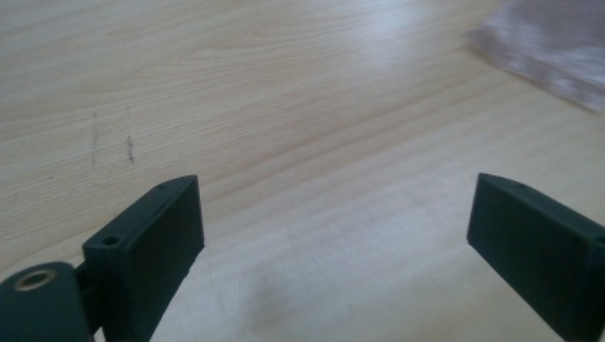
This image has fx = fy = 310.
Query: Depth order question: does the surface at 541,100 come after the surface at 433,32 going away from the camera? Return a boolean.
Result: False
Query: If I drew a straight line from the surface at 390,171 to the bag near 550,50, how long would it be? Tell me briefly.
Result: approx 0.136 meters
Query: If I drew a straight line from the surface at 144,184 to the surface at 485,245, how long would it be? Answer in a sentence.
Result: My estimate is 0.160 meters.
Query: What distance is the bag near 550,50 from the camera at? Answer in a sentence.
Result: I'd estimate 0.190 meters.
Query: So how far away from us is the surface at 485,245 in this picture? Answer in a sentence.
Result: The camera is 0.092 meters from the surface at 485,245.
Query: Is the surface at 84,240 in excess of 0.22 meters from the lens? Return a boolean.
Result: False
